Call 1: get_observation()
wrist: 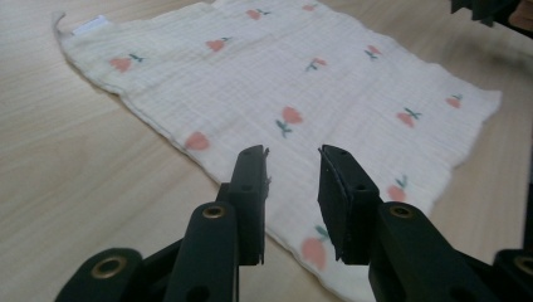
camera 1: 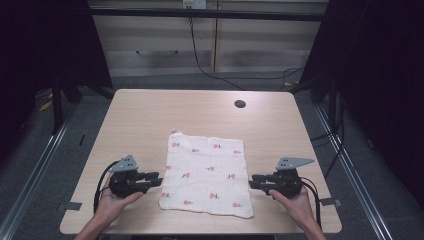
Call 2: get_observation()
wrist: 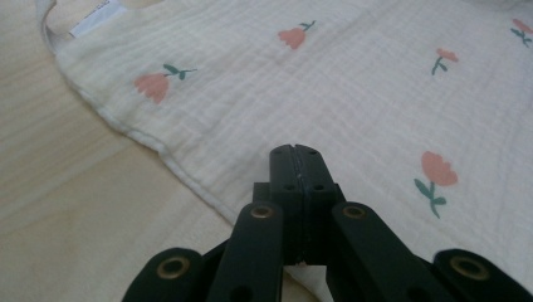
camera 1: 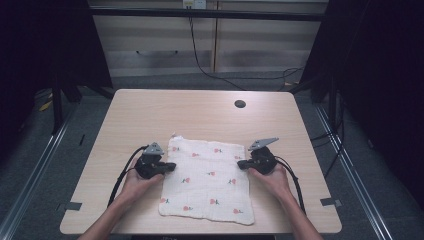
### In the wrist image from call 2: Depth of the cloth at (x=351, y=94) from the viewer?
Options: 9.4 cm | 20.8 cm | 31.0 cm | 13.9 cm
13.9 cm

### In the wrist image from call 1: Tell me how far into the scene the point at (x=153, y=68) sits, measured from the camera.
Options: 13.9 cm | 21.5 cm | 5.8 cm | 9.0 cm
21.5 cm

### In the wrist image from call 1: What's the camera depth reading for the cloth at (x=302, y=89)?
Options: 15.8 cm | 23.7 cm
23.7 cm

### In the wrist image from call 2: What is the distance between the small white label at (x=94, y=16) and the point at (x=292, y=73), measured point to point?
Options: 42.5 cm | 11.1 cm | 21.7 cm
11.1 cm

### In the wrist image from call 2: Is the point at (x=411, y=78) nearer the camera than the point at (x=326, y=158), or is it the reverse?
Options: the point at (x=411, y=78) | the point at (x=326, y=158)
the point at (x=326, y=158)

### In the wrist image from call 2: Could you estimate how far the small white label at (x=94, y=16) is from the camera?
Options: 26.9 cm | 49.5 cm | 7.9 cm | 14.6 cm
14.6 cm

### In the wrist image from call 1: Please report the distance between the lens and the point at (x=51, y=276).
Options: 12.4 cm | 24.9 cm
12.4 cm

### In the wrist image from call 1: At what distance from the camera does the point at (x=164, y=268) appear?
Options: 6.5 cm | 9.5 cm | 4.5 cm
6.5 cm

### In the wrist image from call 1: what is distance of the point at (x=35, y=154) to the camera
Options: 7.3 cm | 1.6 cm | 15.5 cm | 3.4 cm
15.5 cm

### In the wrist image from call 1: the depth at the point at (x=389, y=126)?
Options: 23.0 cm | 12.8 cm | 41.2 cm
23.0 cm

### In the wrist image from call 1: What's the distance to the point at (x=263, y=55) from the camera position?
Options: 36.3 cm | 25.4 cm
25.4 cm

